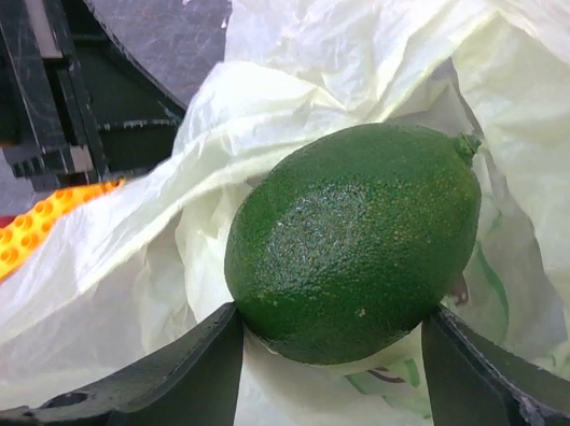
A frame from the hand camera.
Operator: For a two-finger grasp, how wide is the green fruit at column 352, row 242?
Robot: 7.1 cm
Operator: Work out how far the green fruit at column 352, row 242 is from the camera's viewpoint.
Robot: 11.7 cm
